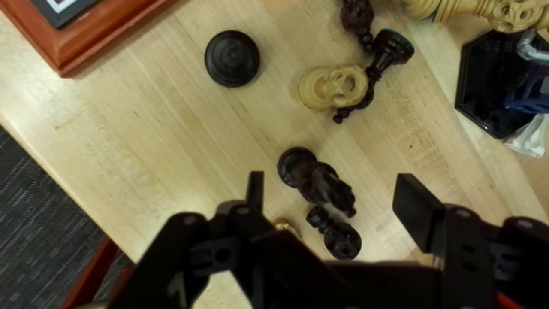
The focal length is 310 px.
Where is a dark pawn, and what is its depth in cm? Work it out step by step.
Position in the image: (232, 59)
Edge pixels: (229, 30), (234, 87)
Size in pixels = √((234 - 229)² + (87 - 30)²) = 57 px
True size ≈ 3.6 cm
Depth = focal length · true size / size in pixels = 310 · 3.6 / 57 = 19.6 cm
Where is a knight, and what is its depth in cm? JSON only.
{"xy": [321, 183], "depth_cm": 15.5}
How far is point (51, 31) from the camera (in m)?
0.181
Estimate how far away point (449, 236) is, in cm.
9.9
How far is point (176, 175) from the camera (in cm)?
22.3
